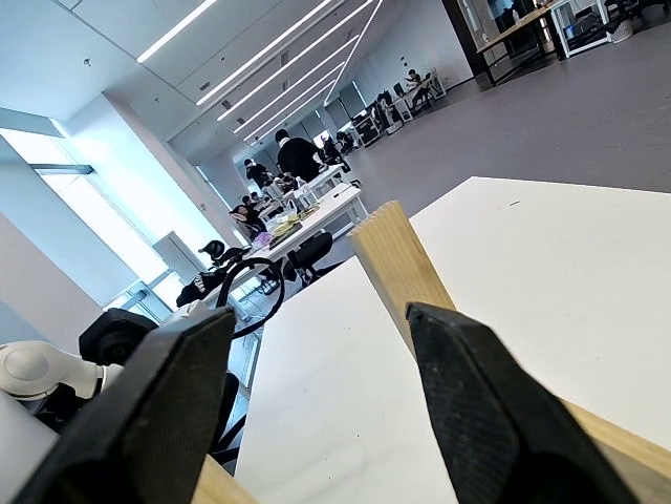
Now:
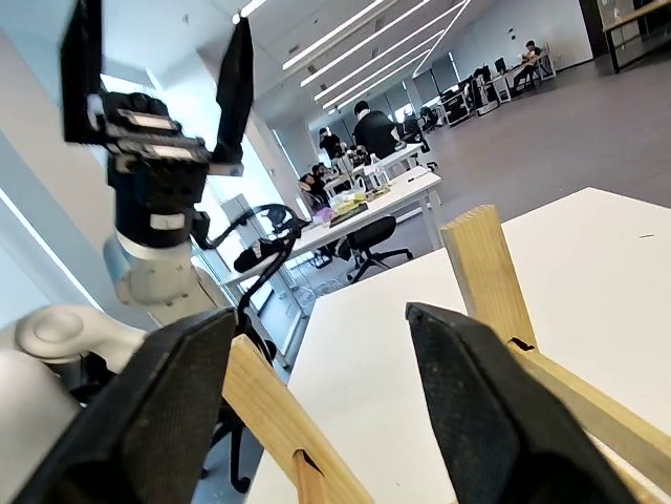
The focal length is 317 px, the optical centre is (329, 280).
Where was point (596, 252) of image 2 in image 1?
[481, 223]
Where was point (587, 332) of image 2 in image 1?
[480, 281]
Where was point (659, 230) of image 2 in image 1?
[522, 198]
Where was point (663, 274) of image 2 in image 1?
[527, 228]
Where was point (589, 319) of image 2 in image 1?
[480, 272]
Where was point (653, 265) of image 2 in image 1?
[520, 223]
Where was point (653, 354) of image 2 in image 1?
[525, 284]
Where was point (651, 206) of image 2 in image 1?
[516, 182]
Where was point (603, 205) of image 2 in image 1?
[483, 188]
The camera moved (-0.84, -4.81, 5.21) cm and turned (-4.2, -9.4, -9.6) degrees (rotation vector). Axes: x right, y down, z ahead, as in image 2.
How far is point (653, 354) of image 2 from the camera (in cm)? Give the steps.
Match in image 1: (525, 284)
Lens distortion: small
Corrected for the turn = (525, 284) rotated by (4.2, 9.4, 9.6) degrees = (603, 301)
Shift in y = 301 - 354 = -53 px
Pixels from centre = 301 - 280 = 21 px
Depth = (focal length * move down - pixels from centre * move ahead) / shift = (317 * (-4.81) - 21 * 5.21) / (-53) = (-1524.77 - 109.41) / (-53) = -1634.18 / (-53) = 30.8 cm
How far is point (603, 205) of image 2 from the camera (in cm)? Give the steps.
Match in image 1: (483, 188)
Lens distortion: small
Corrected for the turn = (483, 188) rotated by (4.2, 9.4, 9.6) degrees = (576, 186)
Shift in x = 576 - 603 = -27 px
Pixels from centre = 576 - 329 = 247 px
Depth = (focal length * move right - pixels from centre * move ahead) / shift = (317 * (-0.84) - 247 * 5.21) / (-27) = (-266.28 - 1286.87) / (-27) = -1553.15 / (-27) = 57.5 cm
